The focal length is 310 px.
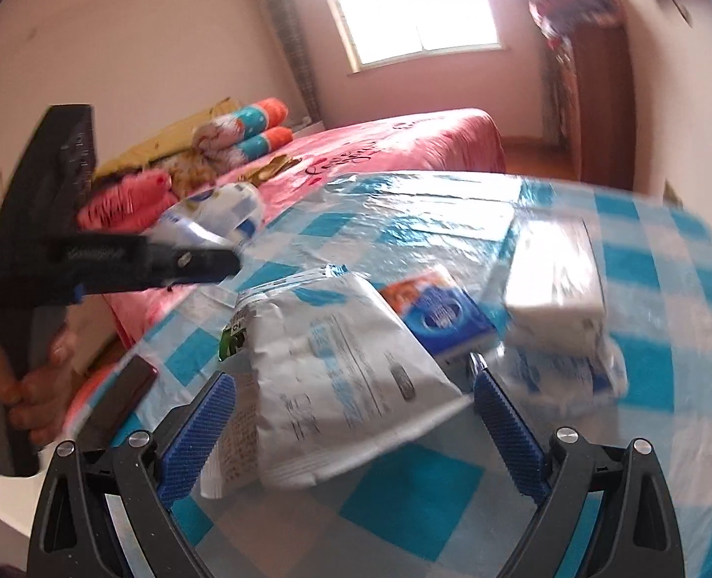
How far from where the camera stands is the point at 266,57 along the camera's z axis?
241.2cm

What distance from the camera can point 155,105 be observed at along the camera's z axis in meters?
1.738

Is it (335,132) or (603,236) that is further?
(335,132)

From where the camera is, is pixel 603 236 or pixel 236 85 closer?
pixel 603 236

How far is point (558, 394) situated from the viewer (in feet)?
0.391

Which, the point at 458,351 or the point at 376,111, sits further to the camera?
the point at 376,111

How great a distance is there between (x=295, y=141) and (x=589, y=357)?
92.01 inches

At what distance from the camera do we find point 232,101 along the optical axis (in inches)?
88.04

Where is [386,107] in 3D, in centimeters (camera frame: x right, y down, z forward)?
(28.7, -169.5, 249.6)

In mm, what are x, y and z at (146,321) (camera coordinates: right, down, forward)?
(-483, 76, 582)

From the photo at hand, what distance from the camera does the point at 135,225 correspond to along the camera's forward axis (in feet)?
4.598

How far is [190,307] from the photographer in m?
0.316

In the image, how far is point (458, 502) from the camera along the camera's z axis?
11.6cm

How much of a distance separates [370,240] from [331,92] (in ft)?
9.920

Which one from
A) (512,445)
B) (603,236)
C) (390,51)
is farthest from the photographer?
(390,51)

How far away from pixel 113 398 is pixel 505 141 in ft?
9.082

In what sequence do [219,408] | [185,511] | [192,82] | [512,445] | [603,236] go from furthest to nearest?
[192,82], [603,236], [185,511], [219,408], [512,445]

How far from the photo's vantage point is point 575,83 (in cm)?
88.3

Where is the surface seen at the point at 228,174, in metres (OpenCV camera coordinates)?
(-0.824, -0.743, 1.763)

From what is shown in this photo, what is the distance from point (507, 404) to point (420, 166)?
83.0 cm

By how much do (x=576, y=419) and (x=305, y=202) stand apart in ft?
1.391

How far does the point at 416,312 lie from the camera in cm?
18.7

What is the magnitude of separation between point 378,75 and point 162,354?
291.3 cm
